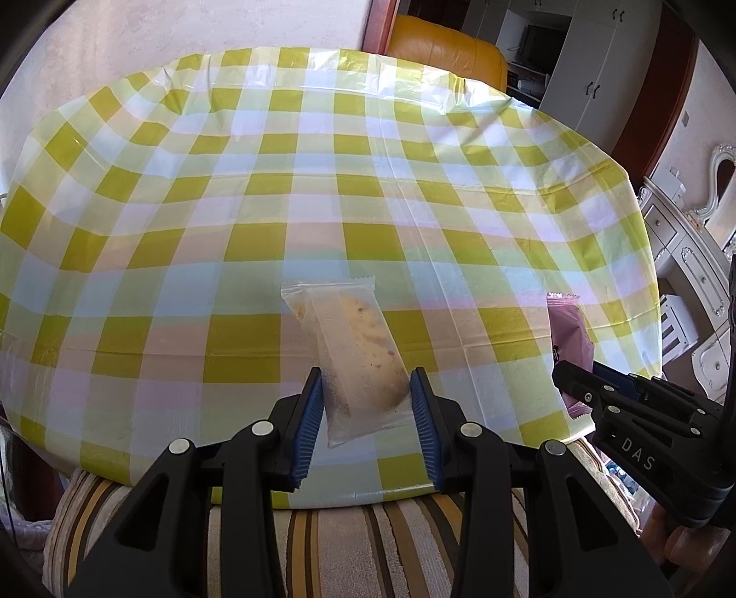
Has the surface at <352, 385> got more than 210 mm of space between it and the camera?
Nope.

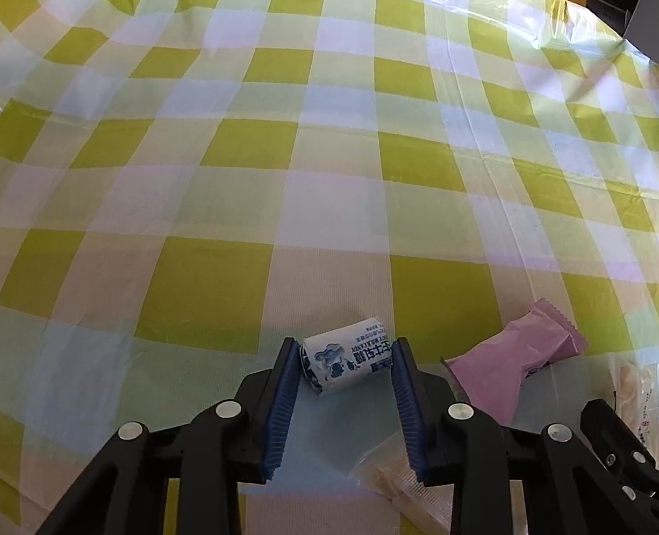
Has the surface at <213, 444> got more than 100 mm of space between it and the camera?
Nope.

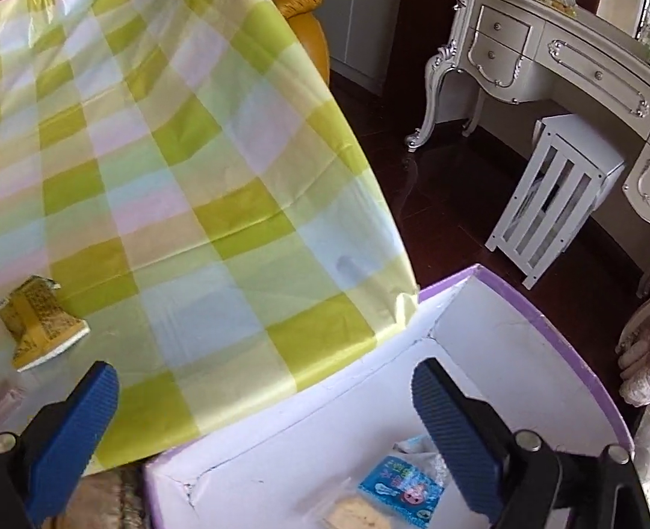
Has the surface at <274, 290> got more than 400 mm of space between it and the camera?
Nope.

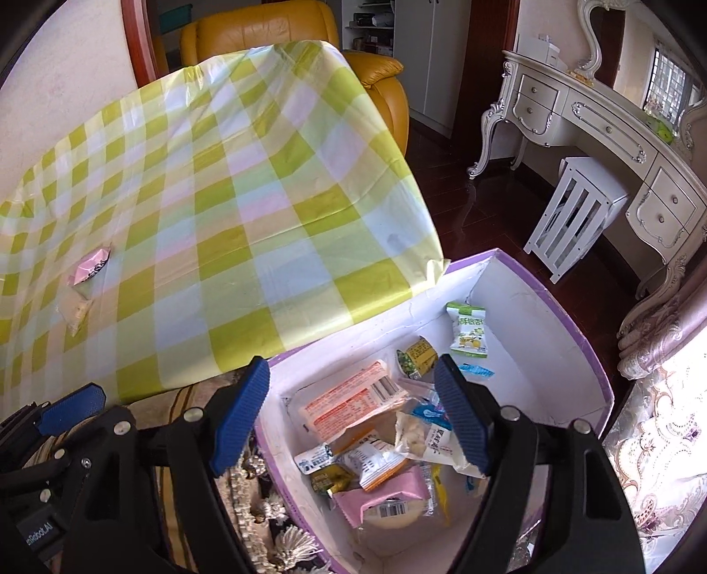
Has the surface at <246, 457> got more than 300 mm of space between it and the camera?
Nope.

